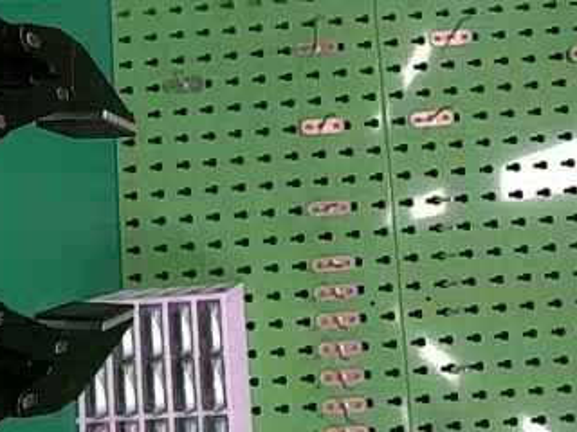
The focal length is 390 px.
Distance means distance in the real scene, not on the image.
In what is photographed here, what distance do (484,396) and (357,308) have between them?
0.28 m

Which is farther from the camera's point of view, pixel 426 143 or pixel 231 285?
pixel 426 143

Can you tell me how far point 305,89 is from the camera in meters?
0.72

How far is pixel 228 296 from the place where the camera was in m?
0.57

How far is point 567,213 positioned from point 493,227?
128 millimetres

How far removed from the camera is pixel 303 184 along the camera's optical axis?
70.6 cm

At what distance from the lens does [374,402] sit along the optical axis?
67.6 centimetres

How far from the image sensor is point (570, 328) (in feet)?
2.19

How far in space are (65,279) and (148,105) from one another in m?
0.35

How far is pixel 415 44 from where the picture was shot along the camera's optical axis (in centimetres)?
74.0

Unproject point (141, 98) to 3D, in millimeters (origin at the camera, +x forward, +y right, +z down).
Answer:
(732, -274, -220)

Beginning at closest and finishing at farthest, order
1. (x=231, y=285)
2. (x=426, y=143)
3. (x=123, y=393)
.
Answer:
(x=123, y=393), (x=231, y=285), (x=426, y=143)

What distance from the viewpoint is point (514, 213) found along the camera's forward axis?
686mm

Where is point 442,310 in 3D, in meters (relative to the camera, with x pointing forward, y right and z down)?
(0.698, 0.281, 0.172)

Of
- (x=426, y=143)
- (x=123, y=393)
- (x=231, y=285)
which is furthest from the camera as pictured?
(x=426, y=143)

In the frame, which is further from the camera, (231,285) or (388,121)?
(388,121)

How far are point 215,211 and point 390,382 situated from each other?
435mm

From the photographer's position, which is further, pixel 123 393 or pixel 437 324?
pixel 437 324

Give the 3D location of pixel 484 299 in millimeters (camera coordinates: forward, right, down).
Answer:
(679, 348, 149)

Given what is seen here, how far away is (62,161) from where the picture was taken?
58.2cm

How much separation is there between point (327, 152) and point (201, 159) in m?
0.23

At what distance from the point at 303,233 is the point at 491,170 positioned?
36.8 centimetres

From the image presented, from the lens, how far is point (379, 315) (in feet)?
2.25
